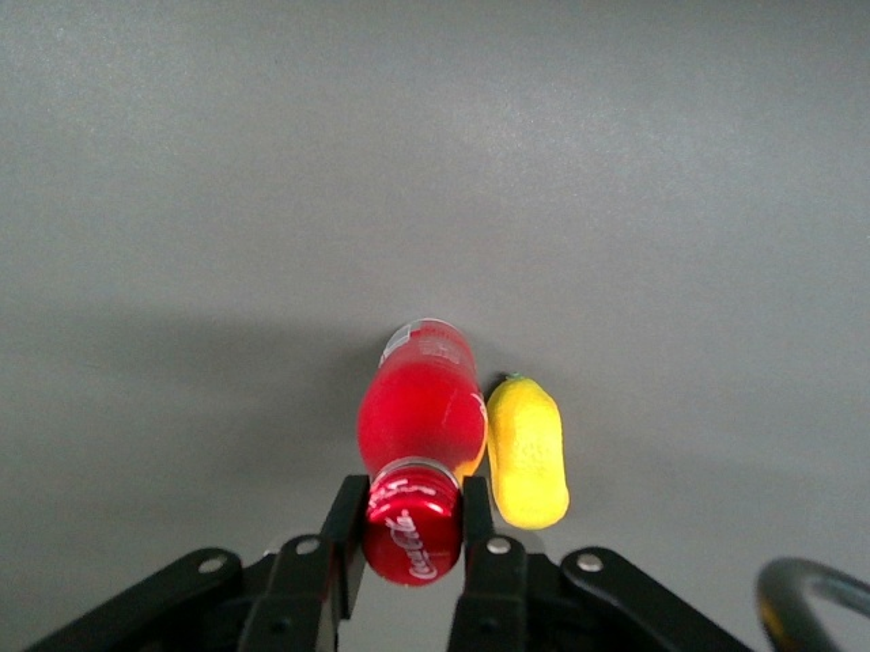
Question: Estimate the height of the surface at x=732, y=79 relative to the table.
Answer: 0.0 cm.

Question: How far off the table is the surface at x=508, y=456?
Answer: 4.4 cm.

